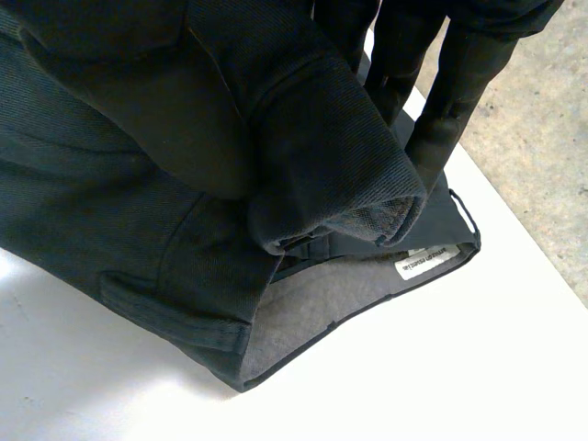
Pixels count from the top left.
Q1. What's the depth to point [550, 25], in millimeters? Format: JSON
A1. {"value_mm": 554}

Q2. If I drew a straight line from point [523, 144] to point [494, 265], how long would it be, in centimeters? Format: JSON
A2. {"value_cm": 28.3}

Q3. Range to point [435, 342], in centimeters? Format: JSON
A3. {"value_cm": 29.6}

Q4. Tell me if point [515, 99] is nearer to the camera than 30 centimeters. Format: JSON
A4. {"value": false}

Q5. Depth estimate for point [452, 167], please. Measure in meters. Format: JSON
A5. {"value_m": 0.567}

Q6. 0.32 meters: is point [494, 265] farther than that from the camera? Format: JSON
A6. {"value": true}

